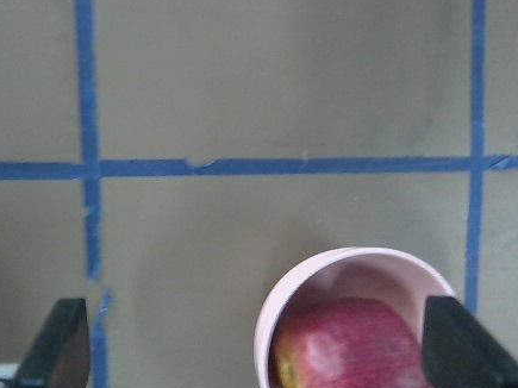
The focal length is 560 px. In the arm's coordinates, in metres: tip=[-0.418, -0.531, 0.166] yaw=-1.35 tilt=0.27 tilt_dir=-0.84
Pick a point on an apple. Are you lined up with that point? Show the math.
Apple: pixel (348, 352)
Spot straight below the gripper: (172, 227)
Gap right in the image: about 0.078 m
Gap up in the image: about -0.058 m
Image right, in the arm's axes = (cos(yaw), sin(yaw)) = (cos(-1.35), sin(-1.35)) = (0.219, -0.976)
Image up, in the arm's axes = (-sin(yaw), cos(yaw)) = (0.976, 0.219)
Move = gap right * image right + gap up * image up = 0.078 * (0.219, -0.976) + (-0.058) * (0.976, 0.219) = (-0.040, -0.089) m
New position = tip + move = (-0.418, -0.531) + (-0.040, -0.089) = (-0.458, -0.620) m
Length of the move = sqrt((-0.040)^2 + (-0.089)^2) = 0.098 m
Lined up (within 0.02 m)? 0.098 >= 0.02, so no
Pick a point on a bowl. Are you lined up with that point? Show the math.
Bowl: pixel (395, 277)
Spot straight below the gripper: (172, 227)
Gap right in the image: about 0.123 m
Gap up in the image: about -0.031 m
Image right, in the arm's axes = (cos(yaw), sin(yaw)) = (cos(-1.35), sin(-1.35)) = (0.219, -0.976)
Image up, in the arm's axes = (-sin(yaw), cos(yaw)) = (0.976, 0.219)
Move = gap right * image right + gap up * image up = 0.123 * (0.219, -0.976) + (-0.031) * (0.976, 0.219) = (-0.003, -0.127) m
New position = tip + move = (-0.418, -0.531) + (-0.003, -0.127) = (-0.421, -0.658) m
Length of the move = sqrt((-0.003)^2 + (-0.127)^2) = 0.127 m
Lined up (within 0.02 m)? 0.127 >= 0.02, so no
